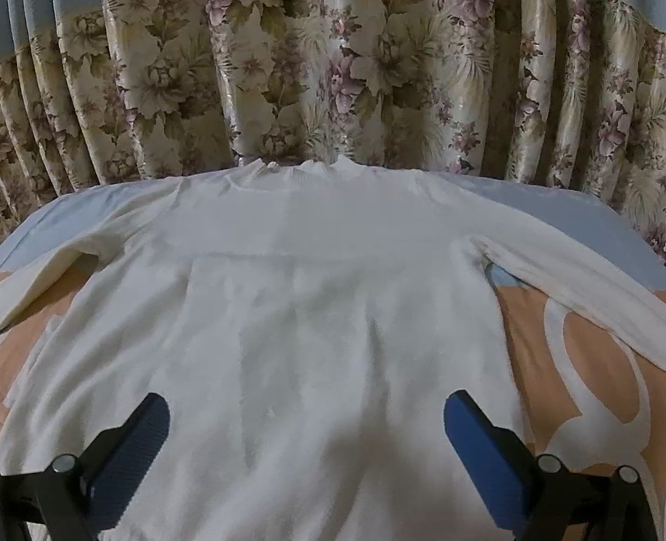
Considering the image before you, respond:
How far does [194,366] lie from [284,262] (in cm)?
11.7

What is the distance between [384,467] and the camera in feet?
0.477

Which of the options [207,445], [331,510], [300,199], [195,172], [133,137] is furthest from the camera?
[195,172]

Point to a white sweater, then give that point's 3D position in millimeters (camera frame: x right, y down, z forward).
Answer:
(305,330), at (-18, 40, 220)

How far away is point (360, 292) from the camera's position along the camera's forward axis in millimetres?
248

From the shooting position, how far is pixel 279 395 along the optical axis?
0.595 ft

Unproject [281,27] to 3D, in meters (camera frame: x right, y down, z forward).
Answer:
(-0.086, -0.470, 0.513)

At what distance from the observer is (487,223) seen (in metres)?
0.331

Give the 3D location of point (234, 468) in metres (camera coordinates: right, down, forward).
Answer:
(-0.050, 0.102, 0.145)

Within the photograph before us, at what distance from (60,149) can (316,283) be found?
0.785 metres

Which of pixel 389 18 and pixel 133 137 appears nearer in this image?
pixel 389 18

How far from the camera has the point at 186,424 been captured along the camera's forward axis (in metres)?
0.165

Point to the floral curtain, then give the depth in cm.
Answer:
(359, 59), 45.8 cm

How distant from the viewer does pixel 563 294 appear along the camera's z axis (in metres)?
0.240

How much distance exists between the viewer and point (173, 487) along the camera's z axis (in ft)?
0.438

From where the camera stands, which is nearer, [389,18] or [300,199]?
[300,199]

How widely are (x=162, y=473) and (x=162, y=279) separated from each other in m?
0.172

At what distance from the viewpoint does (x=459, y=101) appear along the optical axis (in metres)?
0.491

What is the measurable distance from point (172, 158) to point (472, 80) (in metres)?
0.600

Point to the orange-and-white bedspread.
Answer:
(592, 373)
